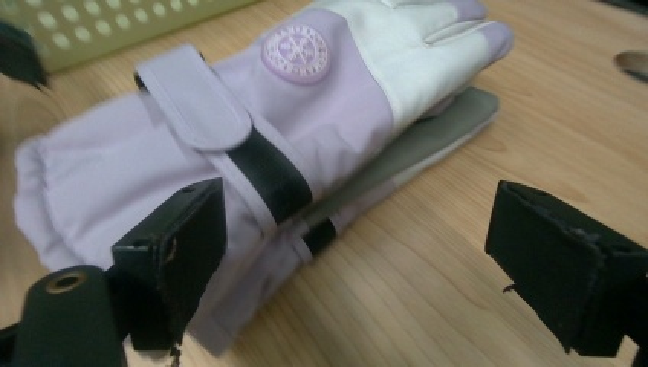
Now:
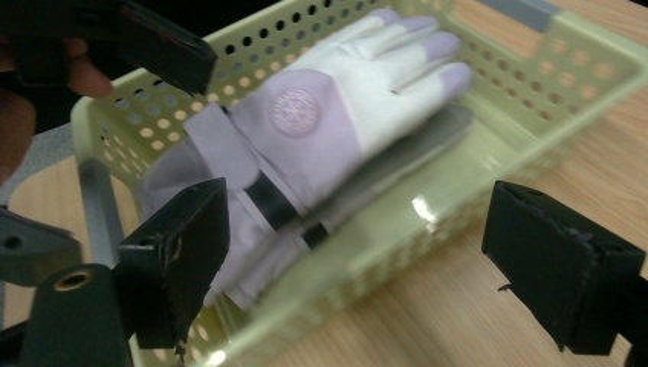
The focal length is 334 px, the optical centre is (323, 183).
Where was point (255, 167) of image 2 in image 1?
moved
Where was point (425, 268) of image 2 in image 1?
[202, 26]
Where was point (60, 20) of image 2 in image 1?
out of view
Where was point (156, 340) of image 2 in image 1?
on the gripper
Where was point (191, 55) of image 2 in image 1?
moved
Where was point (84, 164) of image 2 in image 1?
out of view
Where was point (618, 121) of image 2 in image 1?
out of view
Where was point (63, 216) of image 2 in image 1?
out of view
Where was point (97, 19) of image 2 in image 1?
out of view
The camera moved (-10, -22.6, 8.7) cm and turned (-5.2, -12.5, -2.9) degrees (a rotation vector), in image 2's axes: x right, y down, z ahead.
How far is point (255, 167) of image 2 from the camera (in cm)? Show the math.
Match in image 1: it moved, so can't triangulate
Depth: about 18.9 cm
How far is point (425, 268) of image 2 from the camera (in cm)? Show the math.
Match in image 1: (202, 26)
Lens distortion: small
With the camera's turn undone = (202, 26) rotated by (5.2, 12.5, 2.9) degrees = (284, -8)
Disparity in y = -8 - 268 = -276 px
Pixels from centre = -8 - 183 = -191 px
Depth = (focal length * move down - pixels from centre * move ahead) / disparity = (334 * (-22.6) - (-191) * 8.7) / (-276) = (-7548.4 - (-1661.7)) / (-276) = -5886.7 / (-276) = 21.3 cm
